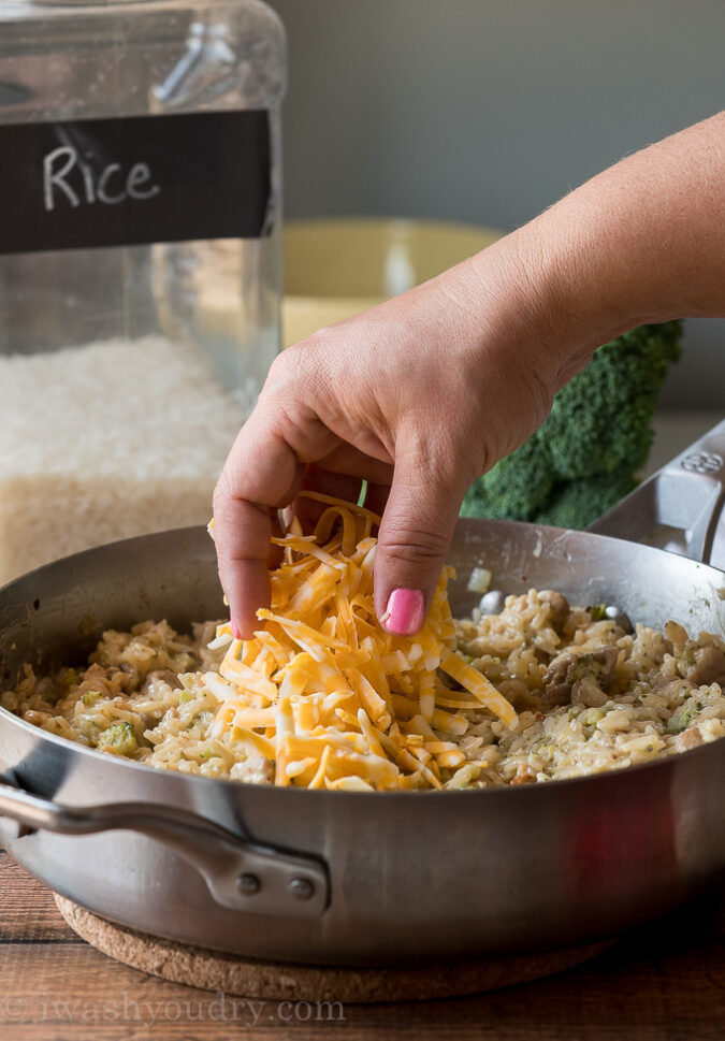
Query: Is the shredded cheese pile more than 0.1 m in width? Yes or no?
Result: no
Query: Tell me how wide the sliced mushroom at (577, 673) is. (Unit: metres)
Result: 0.02 m
Query: ok so the sliced mushroom at (577, 673) and the cork trivet, which one is further away from the camera in this shot
Result: the sliced mushroom
Query: What's the depth of the shredded cheese pile in this frame? (Unit: metres)
Result: 0.62 m
Query: The cork trivet — how long is it? (Unit: metres)
Result: 0.16 m
